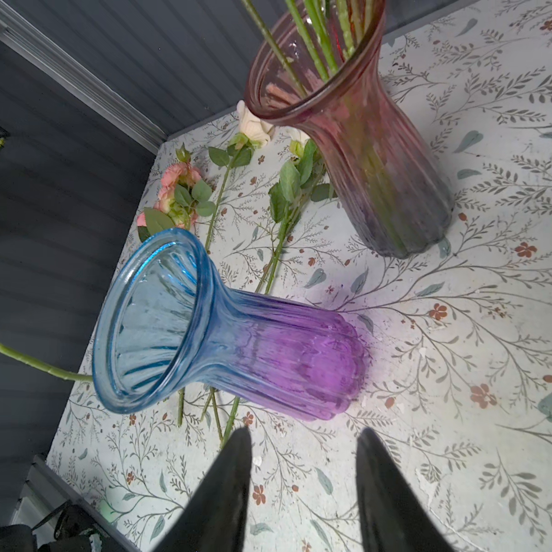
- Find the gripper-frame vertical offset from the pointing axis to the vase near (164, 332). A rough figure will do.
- 5 cm down
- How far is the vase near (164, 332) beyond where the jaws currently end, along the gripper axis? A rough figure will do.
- 12 cm
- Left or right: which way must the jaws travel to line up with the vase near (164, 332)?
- left
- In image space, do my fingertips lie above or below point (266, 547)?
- above
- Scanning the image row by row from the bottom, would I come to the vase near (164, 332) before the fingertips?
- no
